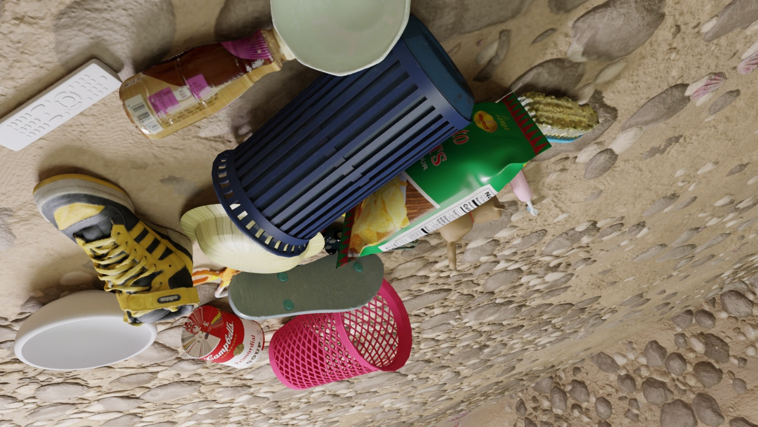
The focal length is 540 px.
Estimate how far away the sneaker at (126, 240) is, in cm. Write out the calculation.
Edge pixels: (68, 174), (180, 317)
Real span parallel to the image plane ≈ 21.0 cm
Span in pixels = √((180 − 68)² + (317 − 174)²) = 182 px
Distance = focal length × real span ÷ span in pixels = 540 × 21.0 ÷ 182 = 62.3 cm
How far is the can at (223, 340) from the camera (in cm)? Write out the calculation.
Edge pixels: (183, 327), (264, 346)
Real span parallel to the image plane ≈ 14.2 cm
Span in pixels = √((264 − 183)² + (346 − 327)²) = 83 px
Distance = focal length × real span ÷ span in pixels = 540 × 14.2 ÷ 83 = 92.4 cm
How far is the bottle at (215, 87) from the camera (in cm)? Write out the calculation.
Edge pixels: (128, 115), (284, 43)
Real span parallel to the image plane ≈ 15.4 cm
Span in pixels = √((284 − 128)² + (115 − 43)²) = 172 px
Distance = focal length × real span ÷ span in pixels = 540 × 15.4 ÷ 172 = 48.3 cm
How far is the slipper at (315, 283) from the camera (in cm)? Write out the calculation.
Edge pixels: (228, 294), (383, 278)
Real span parallel to the image plane ≈ 24.2 cm
Span in pixels = √((383 − 228)² + (294 − 278)²) = 156 px
Distance = focal length × real span ÷ span in pixels = 540 × 24.2 ÷ 156 = 83.8 cm
